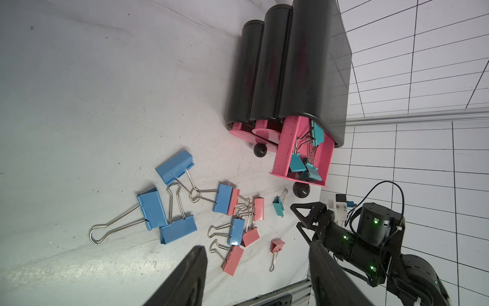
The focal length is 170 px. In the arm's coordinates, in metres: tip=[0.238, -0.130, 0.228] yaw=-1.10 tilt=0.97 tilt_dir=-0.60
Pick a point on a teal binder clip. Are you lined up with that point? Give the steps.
Teal binder clip: at (279, 201)
Spot straight below the gripper: (125, 189)
Gap right in the picture ~ 0.366 m
Gap up in the picture ~ -0.104 m
Picture right, in the arm's axes = (cos(yaw), sin(yaw)) = (cos(-1.10), sin(-1.10)) = (0.454, -0.891)
Picture up, in the arm's axes = (-sin(yaw), cos(yaw)) = (0.891, 0.454)
Move = gap right * picture right + gap up * picture up = 0.366 * (0.454, -0.891) + (-0.104) * (0.891, 0.454) = (0.074, -0.373) m
Target = tip + move = (0.238, -0.130) + (0.074, -0.373) = (0.312, -0.503) m
Length of the move = sqrt(0.074**2 + (-0.373)**2) = 0.380 m
Lined up (within 0.02 m)? 0.380 >= 0.02, so no
